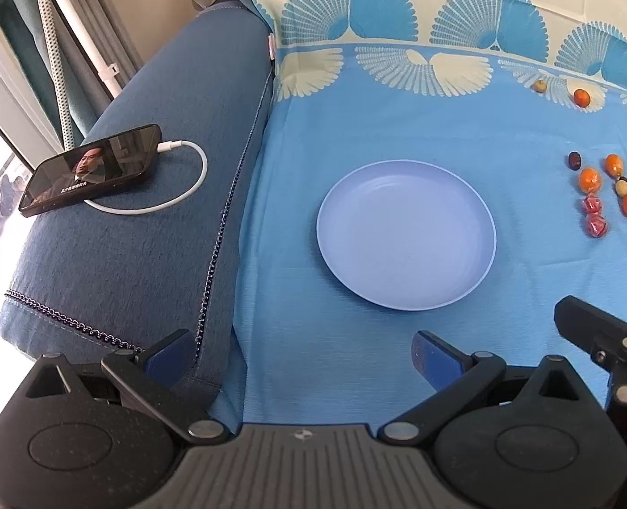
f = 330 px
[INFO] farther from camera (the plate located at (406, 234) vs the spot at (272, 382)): the plate located at (406, 234)
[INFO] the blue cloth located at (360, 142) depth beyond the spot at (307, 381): 16.4cm
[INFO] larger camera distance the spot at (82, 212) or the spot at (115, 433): the spot at (82, 212)
